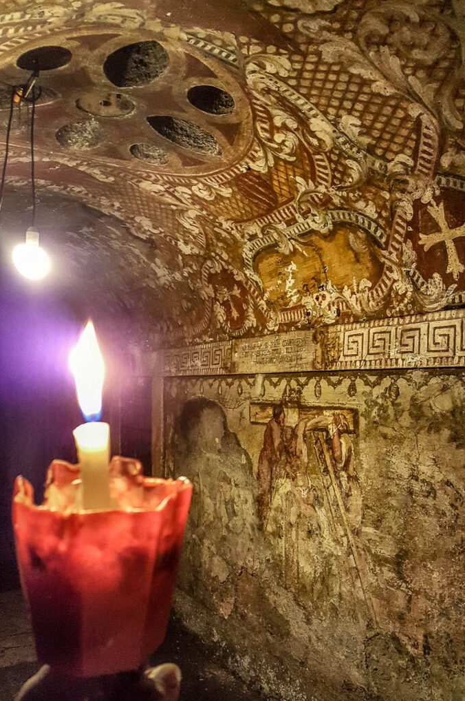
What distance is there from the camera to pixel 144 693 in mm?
684

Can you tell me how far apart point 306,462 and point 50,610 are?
3500 millimetres

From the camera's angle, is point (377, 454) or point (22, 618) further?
point (22, 618)

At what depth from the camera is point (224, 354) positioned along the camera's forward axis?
5.04 metres

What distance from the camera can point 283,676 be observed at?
4152mm

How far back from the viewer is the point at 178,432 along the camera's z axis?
580 centimetres

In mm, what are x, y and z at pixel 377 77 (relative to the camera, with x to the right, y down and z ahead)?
(638, -1202, 2358)

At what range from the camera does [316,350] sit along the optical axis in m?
3.87

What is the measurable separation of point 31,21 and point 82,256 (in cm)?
396

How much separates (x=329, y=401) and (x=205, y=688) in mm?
2772

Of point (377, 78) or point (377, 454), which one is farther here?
point (377, 454)

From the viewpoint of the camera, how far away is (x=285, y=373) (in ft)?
13.8

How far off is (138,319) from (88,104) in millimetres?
3530

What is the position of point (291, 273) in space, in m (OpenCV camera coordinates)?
(0.44, -0.57, 3.97)

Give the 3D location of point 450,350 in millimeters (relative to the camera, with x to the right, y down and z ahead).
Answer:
(1157, 2, 2844)

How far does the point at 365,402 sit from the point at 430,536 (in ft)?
2.88

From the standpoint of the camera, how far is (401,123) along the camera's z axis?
2.51m

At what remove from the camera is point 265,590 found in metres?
4.44

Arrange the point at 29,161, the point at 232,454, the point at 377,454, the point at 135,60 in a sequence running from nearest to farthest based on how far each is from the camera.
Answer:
the point at 135,60 → the point at 377,454 → the point at 29,161 → the point at 232,454

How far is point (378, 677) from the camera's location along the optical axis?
3.32m

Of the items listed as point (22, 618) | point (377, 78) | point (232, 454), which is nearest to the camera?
point (377, 78)

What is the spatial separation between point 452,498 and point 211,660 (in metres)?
3.31

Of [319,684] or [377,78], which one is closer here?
[377,78]
